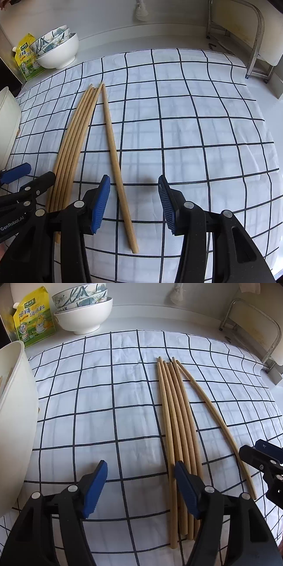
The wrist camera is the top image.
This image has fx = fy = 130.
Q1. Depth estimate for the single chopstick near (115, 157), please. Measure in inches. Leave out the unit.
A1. 5.7

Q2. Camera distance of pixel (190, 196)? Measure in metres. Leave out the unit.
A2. 0.118

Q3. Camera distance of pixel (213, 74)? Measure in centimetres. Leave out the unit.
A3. 18.6

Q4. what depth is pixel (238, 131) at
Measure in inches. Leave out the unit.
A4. 5.5

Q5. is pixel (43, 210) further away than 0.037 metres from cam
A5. Yes

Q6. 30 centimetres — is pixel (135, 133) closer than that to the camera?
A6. Yes

